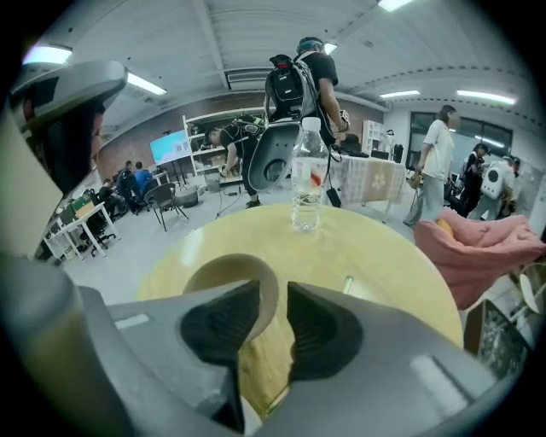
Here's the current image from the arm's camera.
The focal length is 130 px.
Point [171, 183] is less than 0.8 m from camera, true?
Nope

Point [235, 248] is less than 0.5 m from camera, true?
Yep

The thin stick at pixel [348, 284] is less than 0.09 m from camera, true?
Nope

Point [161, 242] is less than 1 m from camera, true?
Nope

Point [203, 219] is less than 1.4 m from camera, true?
Nope

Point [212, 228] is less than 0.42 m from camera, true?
Yep

